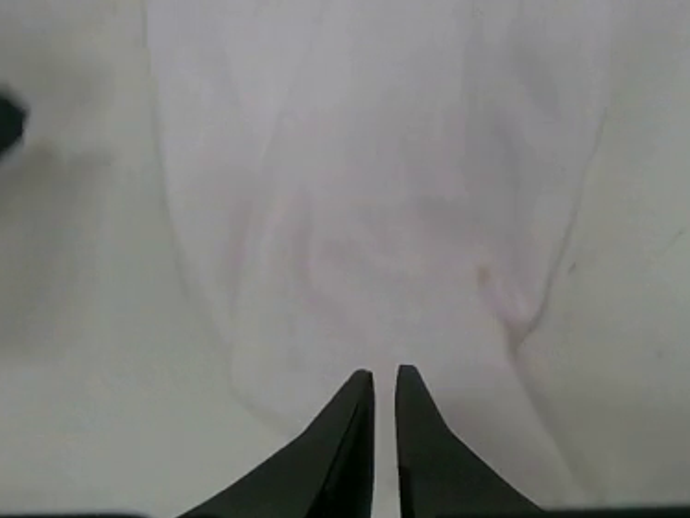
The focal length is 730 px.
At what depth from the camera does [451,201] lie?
8.78 inches

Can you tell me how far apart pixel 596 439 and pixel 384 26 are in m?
0.144

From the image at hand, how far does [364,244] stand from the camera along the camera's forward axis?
0.783 ft

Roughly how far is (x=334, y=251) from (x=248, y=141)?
55mm

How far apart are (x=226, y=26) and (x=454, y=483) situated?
225 mm

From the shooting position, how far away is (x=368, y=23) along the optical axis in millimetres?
241

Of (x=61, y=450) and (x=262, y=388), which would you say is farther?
(x=61, y=450)

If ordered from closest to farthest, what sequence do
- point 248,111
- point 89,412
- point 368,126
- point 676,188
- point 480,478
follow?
point 480,478
point 676,188
point 368,126
point 248,111
point 89,412

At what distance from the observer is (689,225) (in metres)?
0.186

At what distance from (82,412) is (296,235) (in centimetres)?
12.9

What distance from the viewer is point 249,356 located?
262mm

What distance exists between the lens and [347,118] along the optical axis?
9.59 inches

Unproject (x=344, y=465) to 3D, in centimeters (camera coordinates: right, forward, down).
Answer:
(0.0, 9.7, 2.8)

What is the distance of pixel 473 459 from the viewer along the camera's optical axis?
3.72 inches

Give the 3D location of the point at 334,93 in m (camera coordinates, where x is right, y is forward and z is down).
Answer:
(-0.003, 0.247, -0.055)

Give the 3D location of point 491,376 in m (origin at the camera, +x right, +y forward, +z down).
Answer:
(0.044, 0.214, 0.035)

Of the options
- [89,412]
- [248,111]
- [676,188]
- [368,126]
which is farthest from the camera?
[89,412]

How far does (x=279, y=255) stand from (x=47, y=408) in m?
0.139

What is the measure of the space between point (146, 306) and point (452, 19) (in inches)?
6.21

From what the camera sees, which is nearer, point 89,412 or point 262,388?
point 262,388

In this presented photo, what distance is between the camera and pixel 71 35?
31.8cm

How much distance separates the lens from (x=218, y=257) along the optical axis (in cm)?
27.1

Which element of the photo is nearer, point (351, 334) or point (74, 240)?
point (351, 334)
